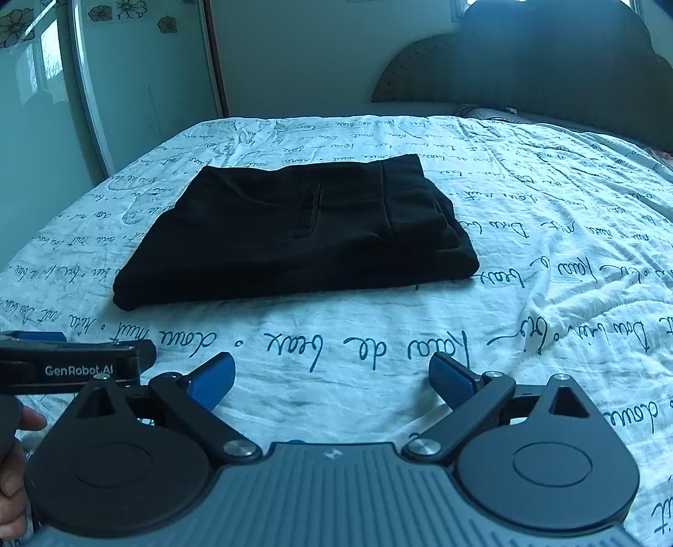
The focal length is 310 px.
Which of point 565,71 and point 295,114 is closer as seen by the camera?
point 565,71

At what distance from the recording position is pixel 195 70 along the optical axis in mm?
1161

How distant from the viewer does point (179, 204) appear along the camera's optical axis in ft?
0.914

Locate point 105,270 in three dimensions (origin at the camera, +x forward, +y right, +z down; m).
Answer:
(0.244, -0.219, -0.009)

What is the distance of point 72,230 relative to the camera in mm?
334

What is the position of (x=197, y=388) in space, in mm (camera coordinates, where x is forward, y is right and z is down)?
(97, -47, 37)

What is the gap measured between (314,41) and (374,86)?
0.356 meters

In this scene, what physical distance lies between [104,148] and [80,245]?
2.530 ft

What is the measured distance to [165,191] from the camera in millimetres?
385

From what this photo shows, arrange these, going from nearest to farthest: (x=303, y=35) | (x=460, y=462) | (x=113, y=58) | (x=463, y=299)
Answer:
(x=460, y=462)
(x=463, y=299)
(x=113, y=58)
(x=303, y=35)

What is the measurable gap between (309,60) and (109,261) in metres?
1.363

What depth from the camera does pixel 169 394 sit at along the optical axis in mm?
75

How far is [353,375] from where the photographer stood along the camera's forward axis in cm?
15.7

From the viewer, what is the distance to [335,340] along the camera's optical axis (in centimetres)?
17.3

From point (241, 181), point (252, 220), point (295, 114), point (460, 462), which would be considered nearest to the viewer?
point (460, 462)

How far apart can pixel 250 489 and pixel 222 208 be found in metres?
0.256

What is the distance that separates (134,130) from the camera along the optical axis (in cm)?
90.0

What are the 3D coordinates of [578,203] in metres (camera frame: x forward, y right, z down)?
(0.271, 0.280, -0.088)

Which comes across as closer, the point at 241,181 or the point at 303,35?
the point at 241,181

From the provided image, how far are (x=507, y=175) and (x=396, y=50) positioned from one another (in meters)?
1.130

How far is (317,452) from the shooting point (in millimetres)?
56

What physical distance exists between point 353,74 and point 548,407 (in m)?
1.468

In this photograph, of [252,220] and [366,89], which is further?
[366,89]
